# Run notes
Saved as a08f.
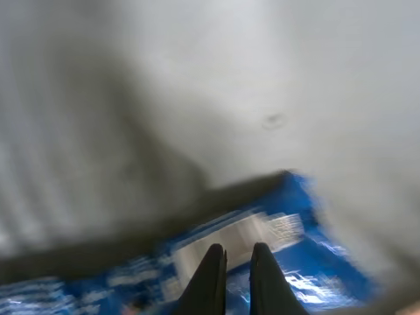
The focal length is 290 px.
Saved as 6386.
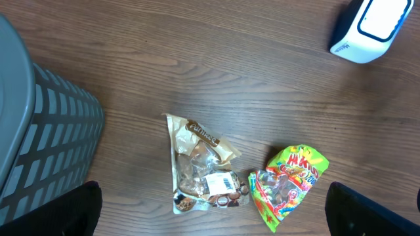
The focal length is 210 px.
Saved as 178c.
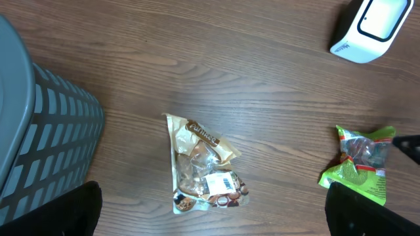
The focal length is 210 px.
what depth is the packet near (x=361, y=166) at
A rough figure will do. 17 in
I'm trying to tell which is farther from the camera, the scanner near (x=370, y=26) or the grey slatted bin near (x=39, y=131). the scanner
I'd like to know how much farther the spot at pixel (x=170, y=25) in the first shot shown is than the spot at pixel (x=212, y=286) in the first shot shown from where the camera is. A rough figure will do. 2 in
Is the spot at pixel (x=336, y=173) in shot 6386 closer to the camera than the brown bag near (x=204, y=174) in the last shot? no
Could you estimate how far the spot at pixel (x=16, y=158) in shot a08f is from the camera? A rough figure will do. 5 in
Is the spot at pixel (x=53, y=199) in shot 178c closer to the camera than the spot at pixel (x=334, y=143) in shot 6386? yes
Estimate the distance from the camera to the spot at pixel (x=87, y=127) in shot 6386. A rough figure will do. 12 in
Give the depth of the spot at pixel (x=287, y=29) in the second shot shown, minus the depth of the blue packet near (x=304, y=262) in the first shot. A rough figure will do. 13 in
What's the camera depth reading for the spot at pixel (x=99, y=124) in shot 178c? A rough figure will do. 15 in
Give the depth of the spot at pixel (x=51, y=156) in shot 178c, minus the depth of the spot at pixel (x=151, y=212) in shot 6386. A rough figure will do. -7 in
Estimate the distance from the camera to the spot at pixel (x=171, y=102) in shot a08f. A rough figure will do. 5 in
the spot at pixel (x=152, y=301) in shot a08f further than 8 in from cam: no
